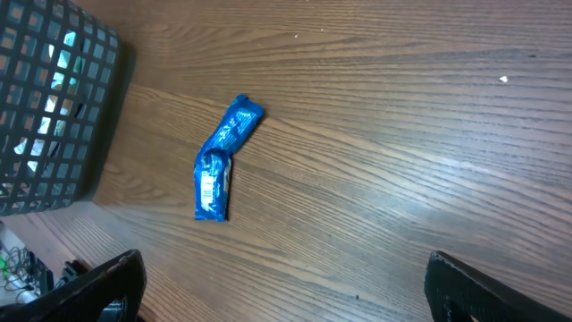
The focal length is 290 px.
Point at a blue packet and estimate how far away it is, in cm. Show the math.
Pixel: (245, 112)
Edge pixels: (199, 219), (244, 95)
Size in the image = sqrt((244 - 199)^2 + (219 - 95)^2) = 132 px
Actual size: about 19.3 cm
Depth = focal length * actual size / size in the image = 290 * 19.3 / 132 = 42.4 cm
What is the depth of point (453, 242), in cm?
28.3
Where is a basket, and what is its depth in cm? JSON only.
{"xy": [66, 57], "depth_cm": 45.5}
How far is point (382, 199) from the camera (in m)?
0.320
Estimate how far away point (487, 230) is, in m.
0.272
